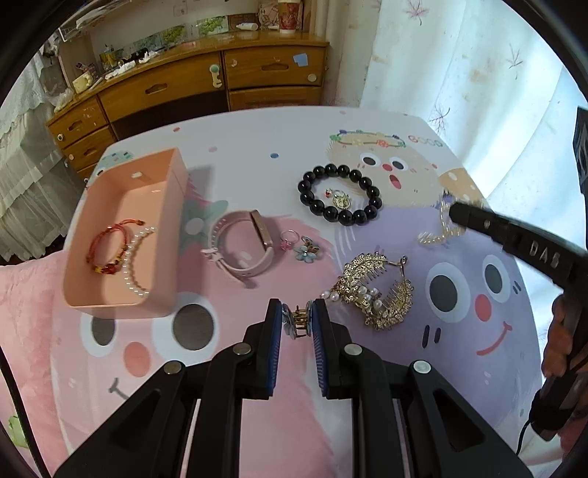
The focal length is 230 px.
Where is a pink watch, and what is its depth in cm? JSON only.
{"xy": [213, 254], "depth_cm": 18.9}
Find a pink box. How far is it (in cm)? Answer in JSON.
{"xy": [146, 188], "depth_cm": 24.4}
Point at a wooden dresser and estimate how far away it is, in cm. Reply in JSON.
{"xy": [258, 68], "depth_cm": 56.3}
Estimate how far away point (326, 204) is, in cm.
24.0
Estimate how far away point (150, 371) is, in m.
0.151
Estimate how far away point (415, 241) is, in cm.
22.3
